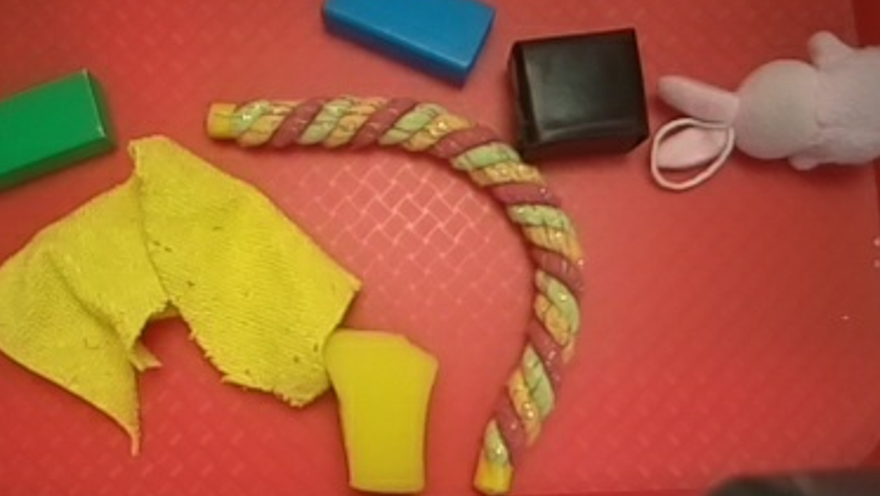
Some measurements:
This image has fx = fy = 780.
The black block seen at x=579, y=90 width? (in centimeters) It measures about 4.9 centimeters.
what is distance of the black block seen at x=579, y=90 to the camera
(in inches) I'd estimate 11.2 inches.
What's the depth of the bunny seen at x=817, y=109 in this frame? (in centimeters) That's 28.1 centimeters.
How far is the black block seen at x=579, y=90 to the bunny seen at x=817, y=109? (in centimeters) Looks like 8.8 centimeters.
